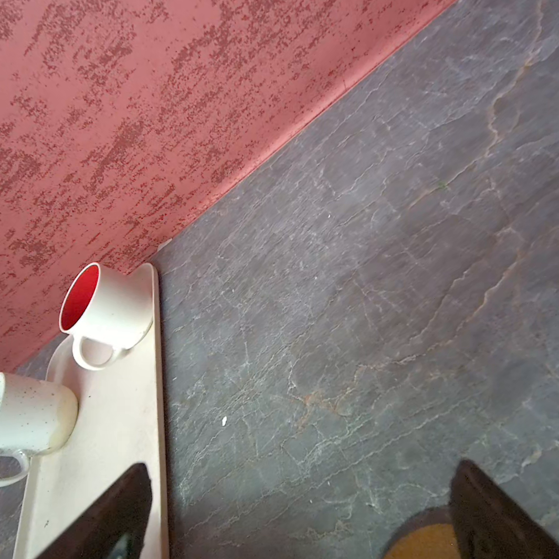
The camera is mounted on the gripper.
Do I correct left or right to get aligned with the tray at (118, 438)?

Left.

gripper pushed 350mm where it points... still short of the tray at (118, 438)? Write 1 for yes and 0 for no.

0

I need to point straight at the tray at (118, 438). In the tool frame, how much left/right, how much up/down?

Left 202mm and down 247mm.

